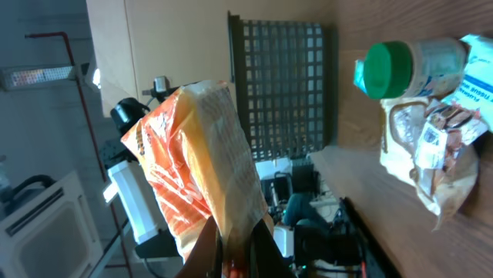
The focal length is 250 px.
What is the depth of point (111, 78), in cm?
87.7
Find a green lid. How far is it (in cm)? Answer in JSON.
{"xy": [387, 72], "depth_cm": 26.9}
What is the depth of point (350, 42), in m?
0.550
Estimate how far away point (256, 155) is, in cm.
68.7
